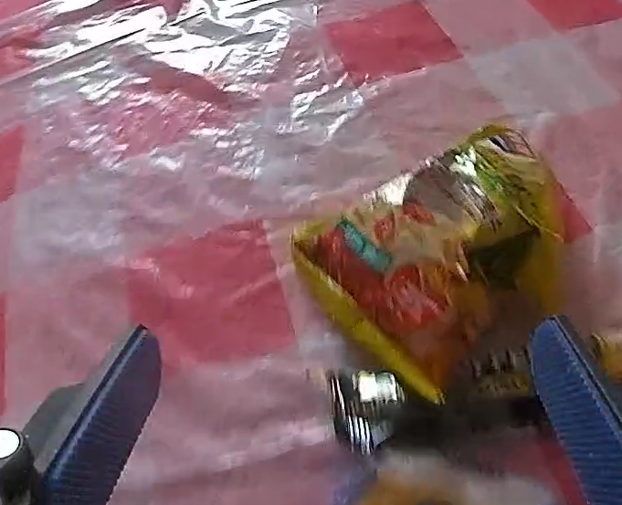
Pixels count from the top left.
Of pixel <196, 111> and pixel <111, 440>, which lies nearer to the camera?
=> pixel <111, 440>
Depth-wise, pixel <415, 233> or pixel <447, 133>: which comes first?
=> pixel <415, 233>
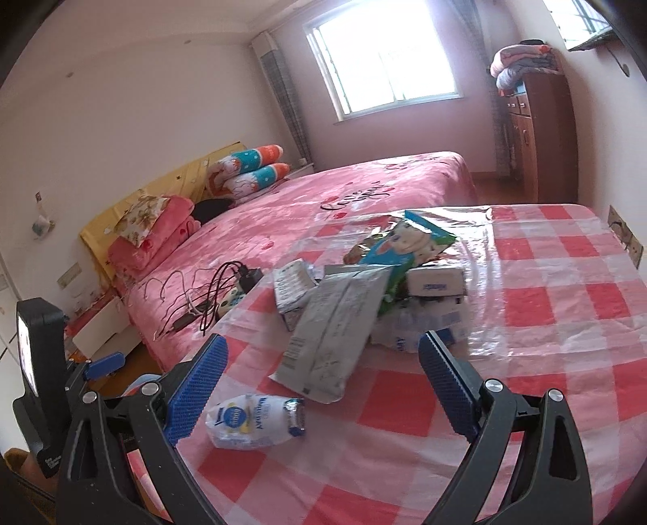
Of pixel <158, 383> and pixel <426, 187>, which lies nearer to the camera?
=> pixel <158, 383>
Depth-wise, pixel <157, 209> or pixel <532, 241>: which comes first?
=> pixel <532, 241>
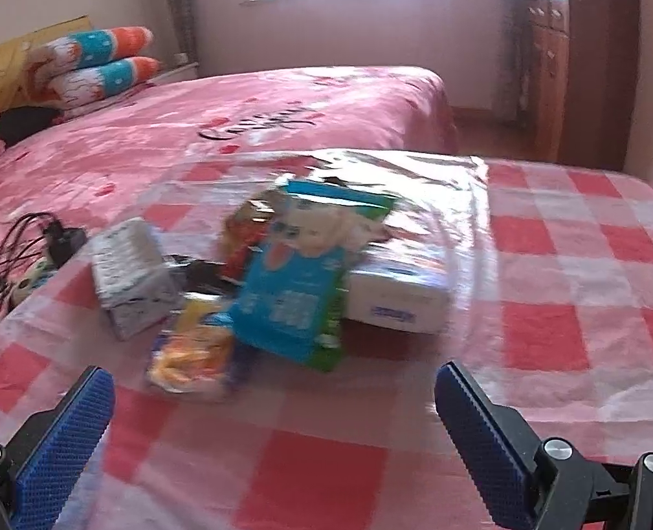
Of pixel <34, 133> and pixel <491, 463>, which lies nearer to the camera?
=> pixel <491, 463>
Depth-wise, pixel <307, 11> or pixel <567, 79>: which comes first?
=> pixel <567, 79>
